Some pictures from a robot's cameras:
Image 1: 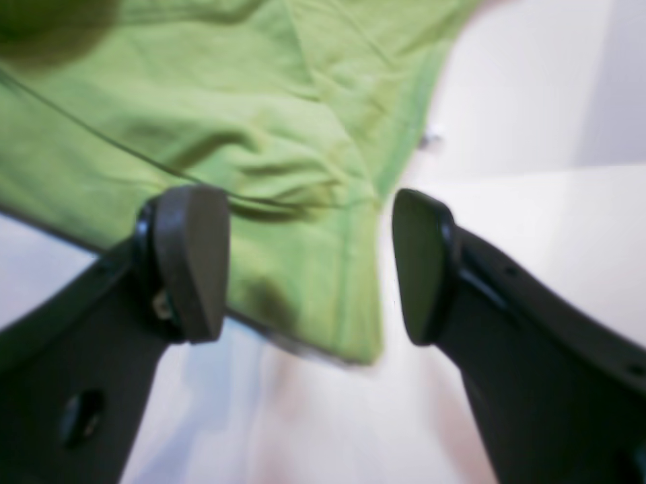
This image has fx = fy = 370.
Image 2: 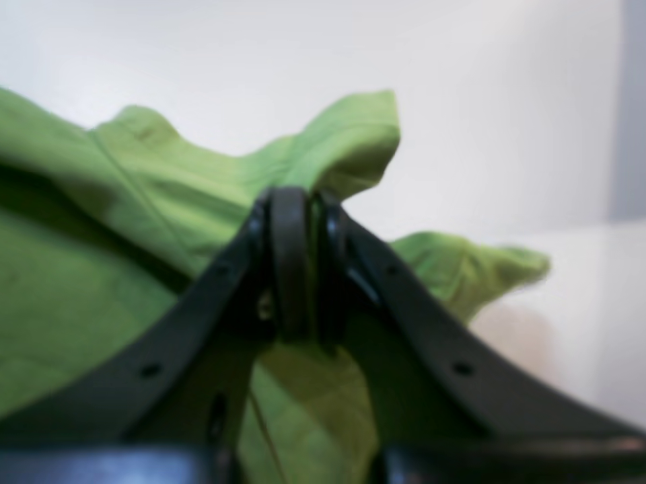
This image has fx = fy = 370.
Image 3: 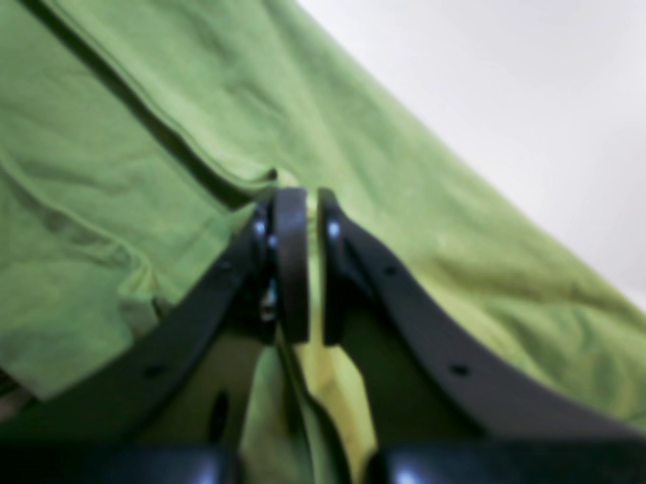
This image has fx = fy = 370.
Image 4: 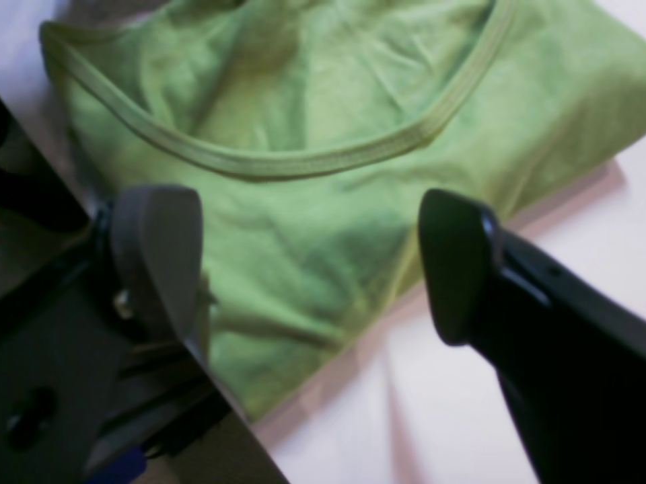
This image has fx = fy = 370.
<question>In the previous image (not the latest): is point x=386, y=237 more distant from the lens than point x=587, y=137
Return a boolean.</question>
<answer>false</answer>
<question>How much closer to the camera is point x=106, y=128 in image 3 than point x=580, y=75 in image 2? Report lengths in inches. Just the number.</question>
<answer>3.1</answer>
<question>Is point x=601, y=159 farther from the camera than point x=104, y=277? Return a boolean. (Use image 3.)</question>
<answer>true</answer>
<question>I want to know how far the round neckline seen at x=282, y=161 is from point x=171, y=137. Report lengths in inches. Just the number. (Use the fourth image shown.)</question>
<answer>1.9</answer>
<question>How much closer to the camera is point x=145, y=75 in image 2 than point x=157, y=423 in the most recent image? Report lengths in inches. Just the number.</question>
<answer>3.2</answer>
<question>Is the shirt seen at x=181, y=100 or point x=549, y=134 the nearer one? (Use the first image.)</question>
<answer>shirt seen at x=181, y=100</answer>
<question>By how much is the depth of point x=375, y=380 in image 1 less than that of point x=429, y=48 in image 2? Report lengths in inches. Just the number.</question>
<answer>1.9</answer>
